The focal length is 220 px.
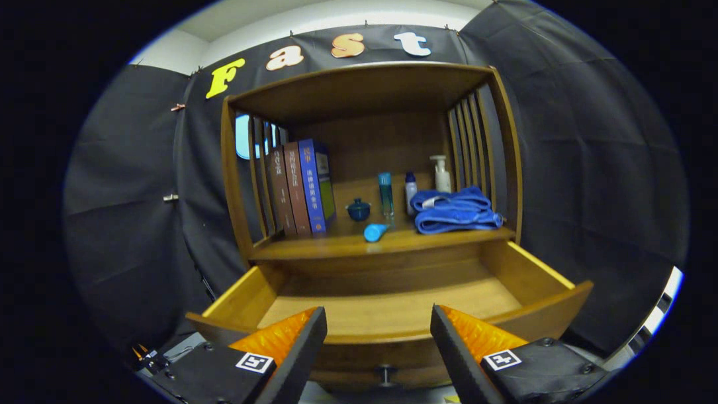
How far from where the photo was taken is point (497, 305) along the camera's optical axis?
10.74 inches

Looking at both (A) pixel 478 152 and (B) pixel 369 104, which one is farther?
(B) pixel 369 104

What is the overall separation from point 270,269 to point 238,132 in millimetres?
974

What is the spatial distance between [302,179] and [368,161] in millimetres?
239

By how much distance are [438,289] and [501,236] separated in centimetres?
16.9

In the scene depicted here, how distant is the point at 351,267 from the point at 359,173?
1.148 feet

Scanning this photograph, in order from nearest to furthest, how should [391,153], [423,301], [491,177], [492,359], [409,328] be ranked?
[492,359], [409,328], [423,301], [491,177], [391,153]

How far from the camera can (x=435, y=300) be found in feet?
1.093

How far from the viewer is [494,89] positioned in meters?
0.313

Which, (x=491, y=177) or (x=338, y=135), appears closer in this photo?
(x=491, y=177)

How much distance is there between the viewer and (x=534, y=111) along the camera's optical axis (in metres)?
0.663

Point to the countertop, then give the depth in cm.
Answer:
(348,244), 41.5 cm

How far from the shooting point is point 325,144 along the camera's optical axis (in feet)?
2.256

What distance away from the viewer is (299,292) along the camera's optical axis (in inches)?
16.38

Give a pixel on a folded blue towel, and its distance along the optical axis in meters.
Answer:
(456, 202), 0.405 meters

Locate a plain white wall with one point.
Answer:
(348, 5)

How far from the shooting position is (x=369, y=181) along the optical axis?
2.267 ft

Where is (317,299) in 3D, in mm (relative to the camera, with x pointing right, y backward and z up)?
(-87, -384, -219)

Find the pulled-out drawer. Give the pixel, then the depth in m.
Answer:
(388, 308), 0.333 m

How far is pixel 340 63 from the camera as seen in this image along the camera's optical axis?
1028 millimetres

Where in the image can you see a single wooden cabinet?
[374, 195]

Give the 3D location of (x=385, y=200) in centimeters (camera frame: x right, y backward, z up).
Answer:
(7.4, -60.5, 0.6)
